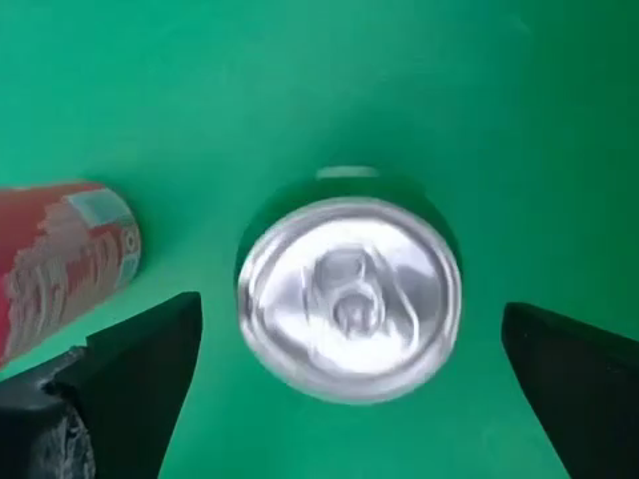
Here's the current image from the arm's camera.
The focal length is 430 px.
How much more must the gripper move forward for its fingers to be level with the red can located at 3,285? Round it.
~0.02m
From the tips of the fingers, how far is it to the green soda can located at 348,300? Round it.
~0.01m
